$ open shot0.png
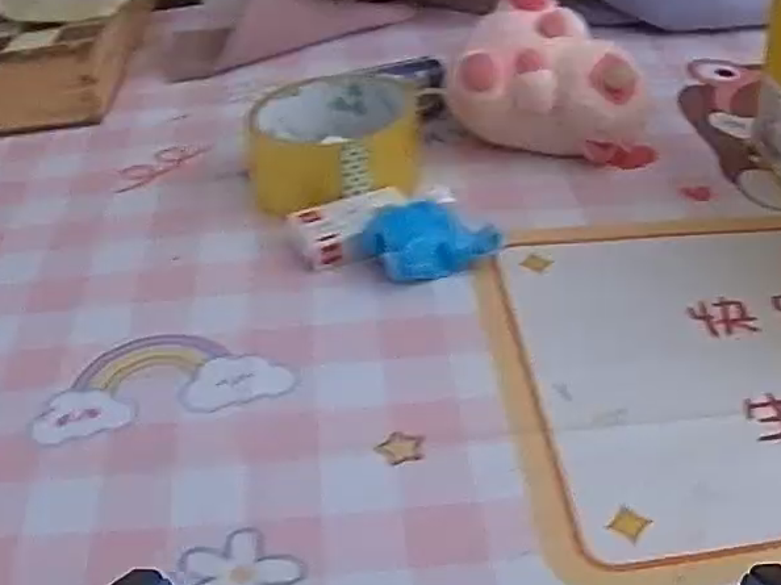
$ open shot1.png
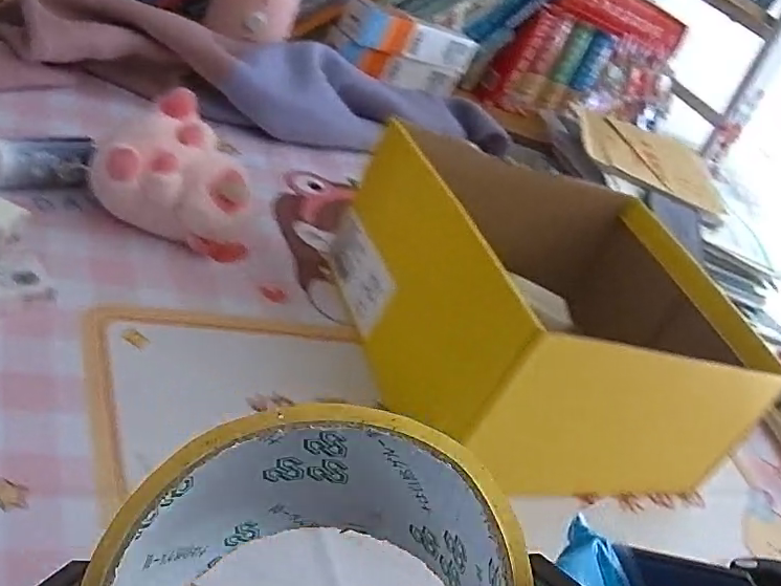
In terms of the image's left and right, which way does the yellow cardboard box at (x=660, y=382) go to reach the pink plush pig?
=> left
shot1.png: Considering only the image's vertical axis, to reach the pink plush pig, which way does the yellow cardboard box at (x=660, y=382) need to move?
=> up
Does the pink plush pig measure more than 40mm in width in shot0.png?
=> yes
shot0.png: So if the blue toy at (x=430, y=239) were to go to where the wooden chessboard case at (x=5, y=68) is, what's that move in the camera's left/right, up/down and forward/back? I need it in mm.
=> left by 259, up by 120, forward by 105
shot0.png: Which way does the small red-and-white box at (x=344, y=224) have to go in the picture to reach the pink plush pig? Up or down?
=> up
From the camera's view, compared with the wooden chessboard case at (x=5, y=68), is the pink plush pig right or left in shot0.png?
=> right
